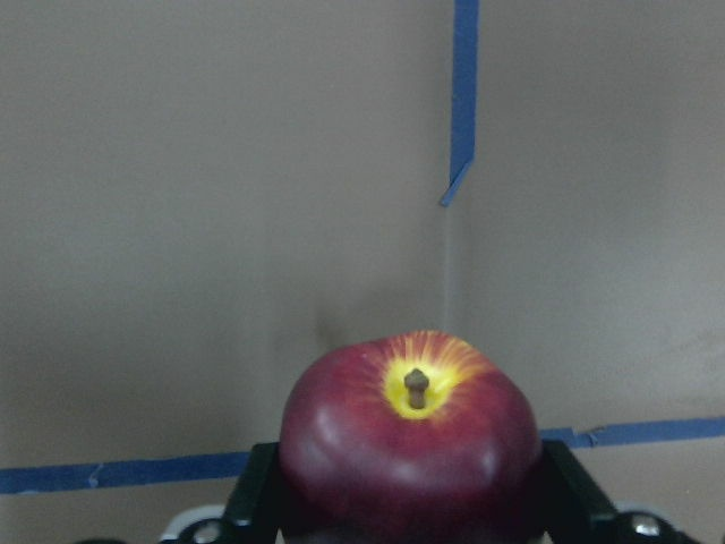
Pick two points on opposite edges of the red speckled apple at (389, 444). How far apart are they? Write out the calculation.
True span ≈ 6.9 cm
Opposite edges: (282, 469), (531, 413)
Span in pixels = √((531 − 282)² + (469 − 413)²) = 255 px
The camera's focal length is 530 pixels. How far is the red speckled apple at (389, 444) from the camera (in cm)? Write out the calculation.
Depth = focal length × true span ÷ span in pixels = 530 × 6.9 ÷ 255 = 14.3 cm
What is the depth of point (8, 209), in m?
0.173
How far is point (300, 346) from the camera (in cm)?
19.6
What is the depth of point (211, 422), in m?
0.194
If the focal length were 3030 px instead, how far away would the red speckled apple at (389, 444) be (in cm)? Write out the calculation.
Depth = focal length × true span ÷ span in pixels = 3030 × 6.9 ÷ 255 = 82.0 cm
